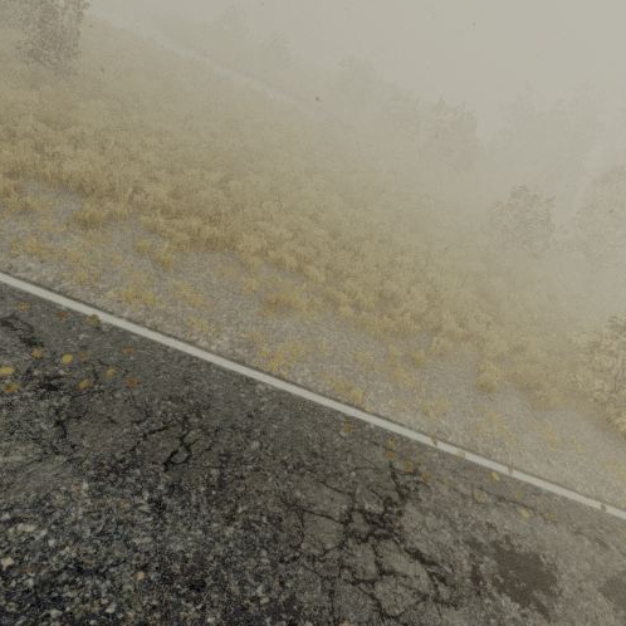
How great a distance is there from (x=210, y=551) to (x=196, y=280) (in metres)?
4.88

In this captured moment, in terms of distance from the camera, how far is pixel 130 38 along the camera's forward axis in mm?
20071

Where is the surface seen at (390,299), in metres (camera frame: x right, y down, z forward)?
(2.01, -0.37, 10.21)

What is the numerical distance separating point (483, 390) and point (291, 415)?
4.53 m

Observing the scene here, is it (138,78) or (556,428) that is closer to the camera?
(556,428)

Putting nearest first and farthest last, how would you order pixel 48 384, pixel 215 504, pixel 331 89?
pixel 215 504 → pixel 48 384 → pixel 331 89

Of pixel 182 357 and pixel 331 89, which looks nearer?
pixel 182 357

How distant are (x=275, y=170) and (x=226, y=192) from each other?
12.1 feet

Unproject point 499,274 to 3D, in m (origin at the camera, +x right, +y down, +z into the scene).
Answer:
(6.22, -1.31, 12.97)

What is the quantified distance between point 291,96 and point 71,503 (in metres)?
27.0

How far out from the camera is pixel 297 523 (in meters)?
4.79

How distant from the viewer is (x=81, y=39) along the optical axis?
16.8m

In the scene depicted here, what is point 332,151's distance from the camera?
57.8 ft

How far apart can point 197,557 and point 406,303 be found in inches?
275

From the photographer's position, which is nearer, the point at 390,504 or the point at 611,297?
the point at 390,504

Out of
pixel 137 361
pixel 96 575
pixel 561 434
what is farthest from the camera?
pixel 561 434

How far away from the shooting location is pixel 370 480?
557 centimetres

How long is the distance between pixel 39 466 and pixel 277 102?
67.7ft

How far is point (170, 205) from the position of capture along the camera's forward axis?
908cm

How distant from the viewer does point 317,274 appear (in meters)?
8.67

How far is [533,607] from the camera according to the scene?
16.2ft
